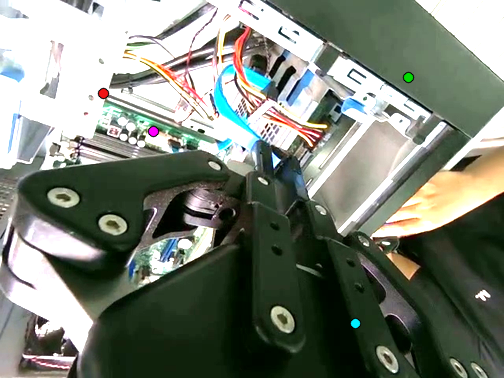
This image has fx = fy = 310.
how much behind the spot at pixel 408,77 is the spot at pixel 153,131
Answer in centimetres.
15.3
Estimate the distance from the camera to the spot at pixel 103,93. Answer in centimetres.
15.7
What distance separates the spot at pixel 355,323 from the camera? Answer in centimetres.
7.2
